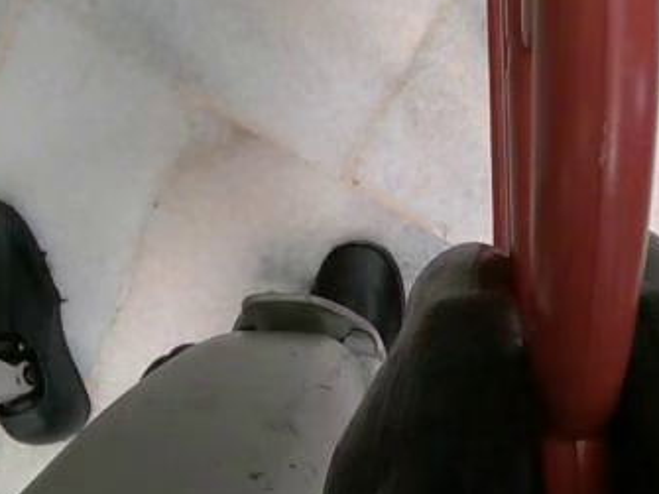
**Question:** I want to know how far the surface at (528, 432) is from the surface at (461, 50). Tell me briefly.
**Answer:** About 0.578 m, straight-line.

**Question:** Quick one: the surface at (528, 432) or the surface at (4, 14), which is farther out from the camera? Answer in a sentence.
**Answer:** The farther one is the surface at (4, 14).

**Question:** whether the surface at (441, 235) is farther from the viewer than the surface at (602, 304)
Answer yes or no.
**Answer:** Yes

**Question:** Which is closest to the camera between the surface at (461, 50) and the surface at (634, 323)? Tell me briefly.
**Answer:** Closer: the surface at (634, 323)

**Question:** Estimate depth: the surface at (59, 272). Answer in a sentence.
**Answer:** It's roughly 0.654 m from the lens.

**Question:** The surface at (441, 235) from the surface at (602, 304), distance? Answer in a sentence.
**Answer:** It comes to 0.568 m.

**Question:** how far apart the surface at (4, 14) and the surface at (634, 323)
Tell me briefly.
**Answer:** About 0.656 m, straight-line.

